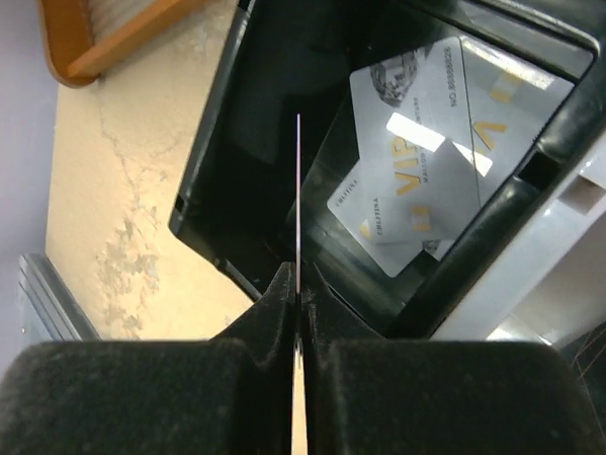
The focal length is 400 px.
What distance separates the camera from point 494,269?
0.330 ft

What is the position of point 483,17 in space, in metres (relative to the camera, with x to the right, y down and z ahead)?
(0.070, -0.082, 0.154)

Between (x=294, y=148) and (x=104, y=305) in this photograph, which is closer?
(x=294, y=148)

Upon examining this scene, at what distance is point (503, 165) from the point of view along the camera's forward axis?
0.527ft

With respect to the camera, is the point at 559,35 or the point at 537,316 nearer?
the point at 559,35

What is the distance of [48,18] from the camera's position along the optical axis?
33.7 cm

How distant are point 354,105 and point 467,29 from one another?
0.194ft

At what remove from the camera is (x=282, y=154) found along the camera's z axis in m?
0.20

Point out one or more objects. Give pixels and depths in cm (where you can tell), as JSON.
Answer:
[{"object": "card", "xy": [298, 203]}, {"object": "silvery cards", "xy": [417, 172], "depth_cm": 18.3}, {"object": "black bin", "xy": [225, 111], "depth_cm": 15.9}]

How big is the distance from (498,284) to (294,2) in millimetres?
119

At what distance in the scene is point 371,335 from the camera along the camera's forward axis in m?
0.08

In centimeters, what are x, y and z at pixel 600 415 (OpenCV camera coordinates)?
(11.5, 7.3, 15.2)

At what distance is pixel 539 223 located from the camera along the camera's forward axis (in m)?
0.09

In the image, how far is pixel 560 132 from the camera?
8.6cm

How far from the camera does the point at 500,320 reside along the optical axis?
101 mm

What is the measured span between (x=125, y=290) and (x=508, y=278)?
0.38 meters

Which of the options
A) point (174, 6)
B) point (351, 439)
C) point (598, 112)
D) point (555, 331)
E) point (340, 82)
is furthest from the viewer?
point (174, 6)

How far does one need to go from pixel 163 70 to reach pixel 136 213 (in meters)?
0.13
